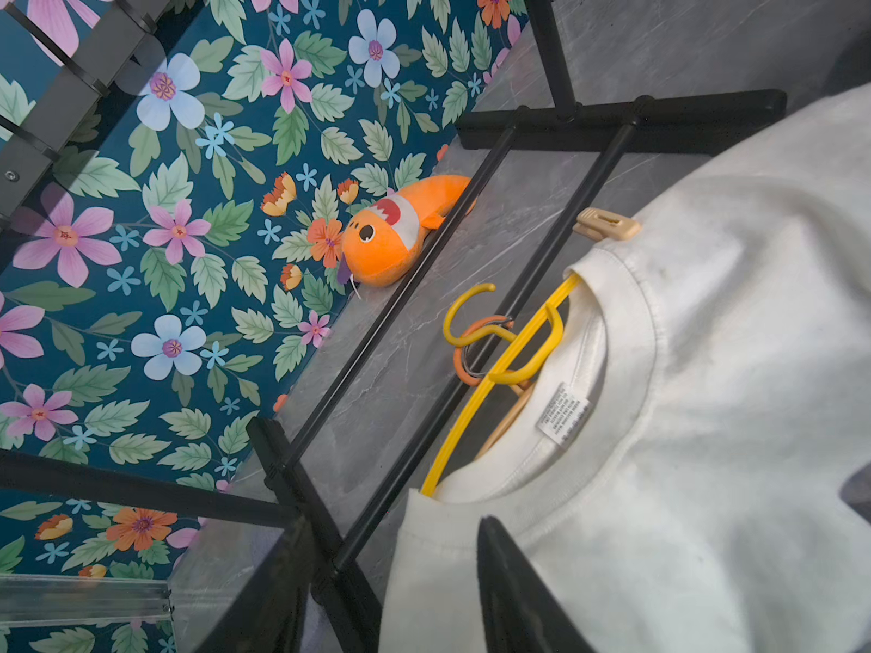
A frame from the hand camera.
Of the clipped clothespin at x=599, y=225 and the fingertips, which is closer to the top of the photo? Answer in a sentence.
The clipped clothespin at x=599, y=225 is closer to the top edge than the fingertips.
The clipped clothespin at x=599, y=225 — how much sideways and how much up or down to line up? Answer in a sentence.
I'd say 5.6 in right and 1.3 in up.
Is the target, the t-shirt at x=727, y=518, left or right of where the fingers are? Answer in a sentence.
It's right for the t-shirt.
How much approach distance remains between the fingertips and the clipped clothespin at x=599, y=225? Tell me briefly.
7.8 in from the fingertips.
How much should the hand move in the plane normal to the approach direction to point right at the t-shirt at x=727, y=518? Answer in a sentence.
The gripper should go 4.9 in right and 1.3 in down.
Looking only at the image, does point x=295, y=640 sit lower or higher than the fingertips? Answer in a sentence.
Point x=295, y=640 is lower in the image.
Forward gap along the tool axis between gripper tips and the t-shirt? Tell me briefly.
Something like 1.2 in.
